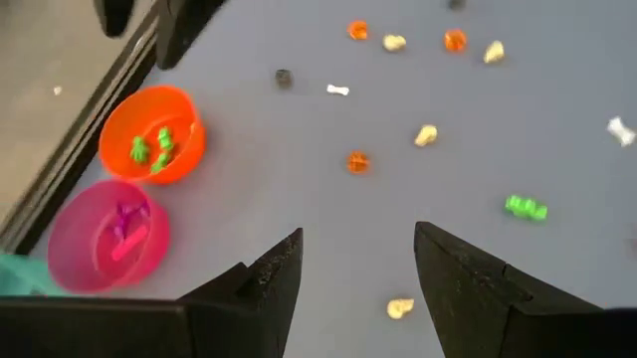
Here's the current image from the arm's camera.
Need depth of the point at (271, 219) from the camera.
34.0 centimetres.
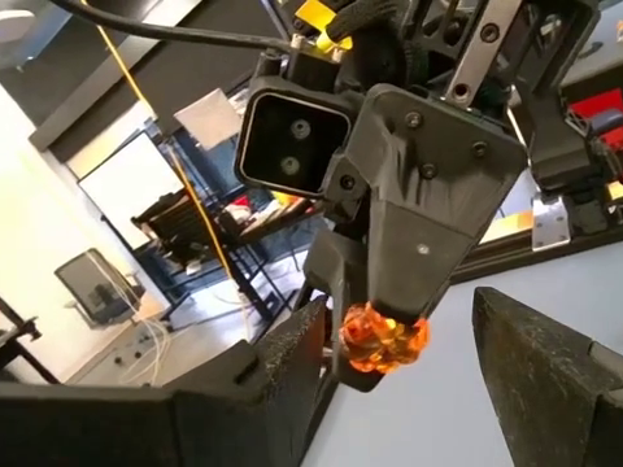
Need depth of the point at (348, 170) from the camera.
16.8 centimetres.
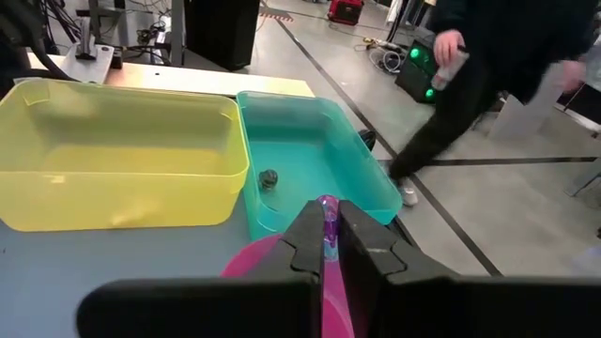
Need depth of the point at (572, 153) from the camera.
292.6 centimetres.
